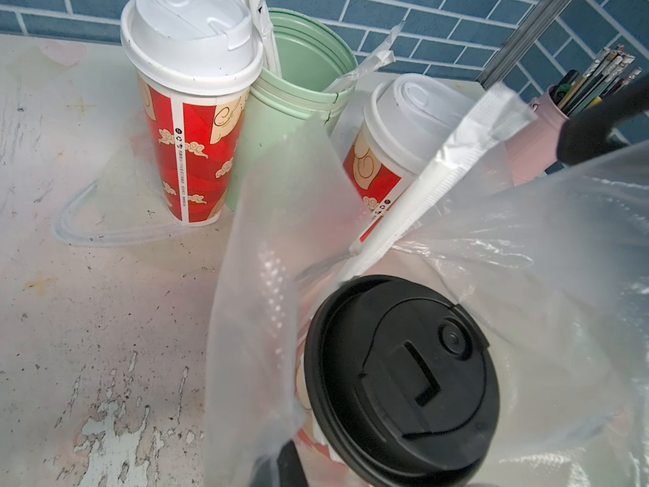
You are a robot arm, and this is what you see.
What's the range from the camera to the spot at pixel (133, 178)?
32.1 centimeters
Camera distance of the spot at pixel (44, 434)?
19.0 centimeters
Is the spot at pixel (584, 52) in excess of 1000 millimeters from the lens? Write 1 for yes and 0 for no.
0
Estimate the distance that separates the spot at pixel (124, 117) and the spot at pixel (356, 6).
41.6 centimeters
